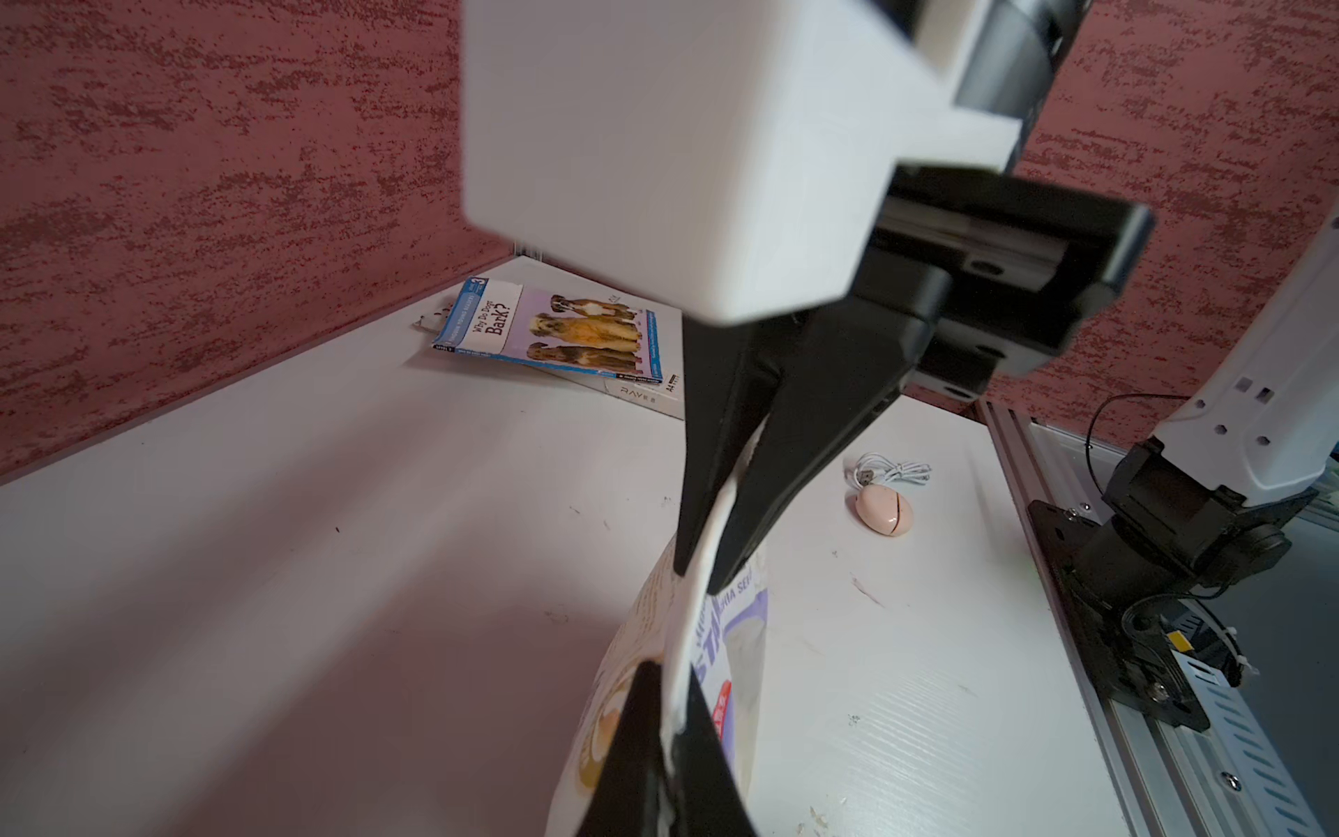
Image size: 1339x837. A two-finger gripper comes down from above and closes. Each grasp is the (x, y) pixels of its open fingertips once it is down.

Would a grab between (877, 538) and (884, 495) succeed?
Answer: Yes

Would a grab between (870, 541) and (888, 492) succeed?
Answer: Yes

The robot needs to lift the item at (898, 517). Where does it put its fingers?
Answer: [[853, 488], [911, 546]]

